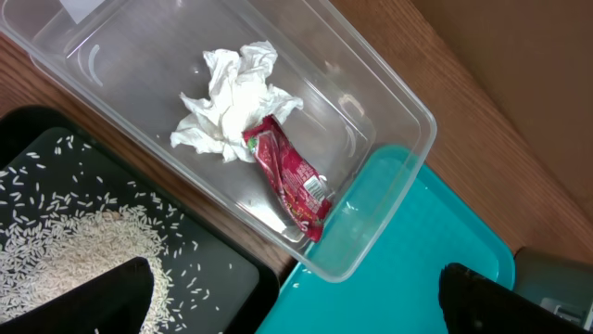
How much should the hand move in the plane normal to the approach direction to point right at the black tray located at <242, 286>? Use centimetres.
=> 5.8cm to the left; 17.9cm down
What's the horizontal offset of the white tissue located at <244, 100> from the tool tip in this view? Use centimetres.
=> 4.9cm to the left
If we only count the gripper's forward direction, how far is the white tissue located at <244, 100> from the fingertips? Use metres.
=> 0.203m
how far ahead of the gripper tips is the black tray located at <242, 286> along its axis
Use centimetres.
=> 15.9cm
